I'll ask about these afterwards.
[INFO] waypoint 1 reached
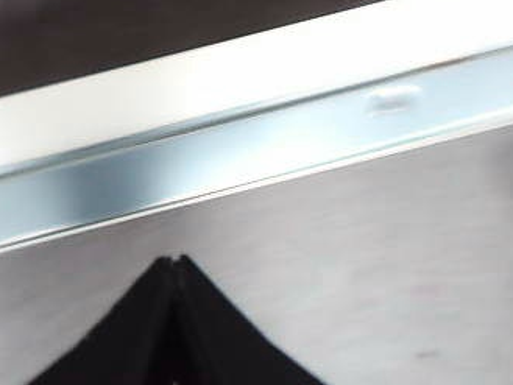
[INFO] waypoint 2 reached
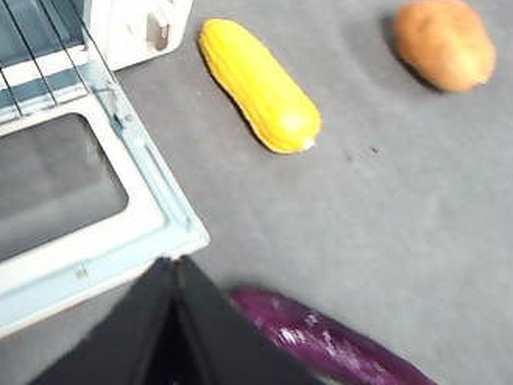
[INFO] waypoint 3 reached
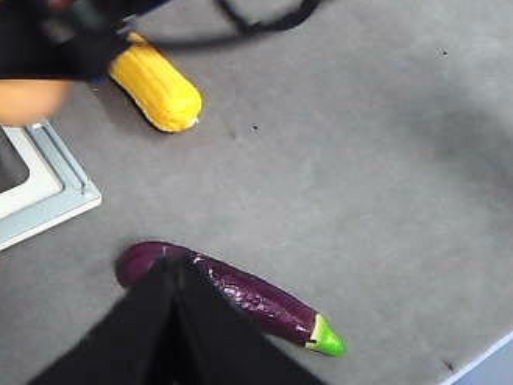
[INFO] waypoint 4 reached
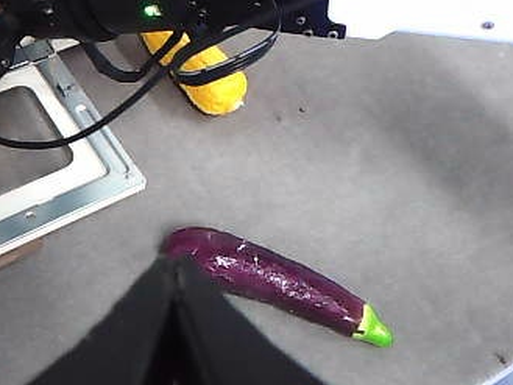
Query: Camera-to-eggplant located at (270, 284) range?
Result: approx. 50.0 cm
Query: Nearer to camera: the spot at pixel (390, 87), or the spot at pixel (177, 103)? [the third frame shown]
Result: the spot at pixel (177, 103)
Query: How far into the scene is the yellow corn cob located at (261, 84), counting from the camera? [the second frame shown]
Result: approx. 53.4 cm
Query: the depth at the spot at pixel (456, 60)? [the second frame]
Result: approx. 58.1 cm
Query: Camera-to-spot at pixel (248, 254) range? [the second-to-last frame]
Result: approx. 56.8 cm
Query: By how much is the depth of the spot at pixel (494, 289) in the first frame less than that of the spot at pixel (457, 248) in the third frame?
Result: 34.1 cm
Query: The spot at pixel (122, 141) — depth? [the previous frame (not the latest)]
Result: approx. 59.4 cm
